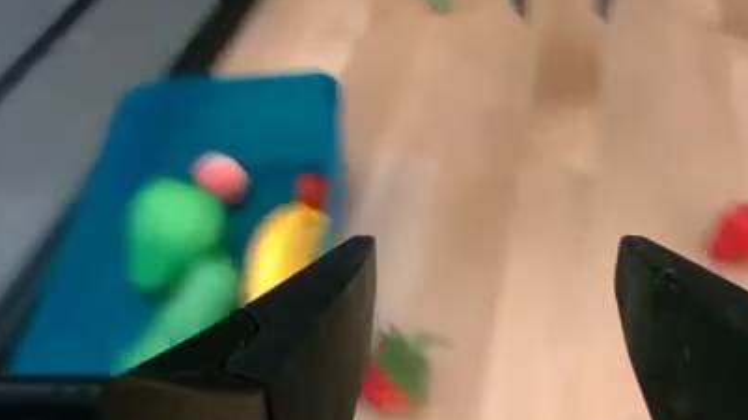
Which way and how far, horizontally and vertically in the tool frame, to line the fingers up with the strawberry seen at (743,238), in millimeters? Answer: 152 right, 97 down
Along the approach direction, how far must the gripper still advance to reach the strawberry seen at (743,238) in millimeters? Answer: 196
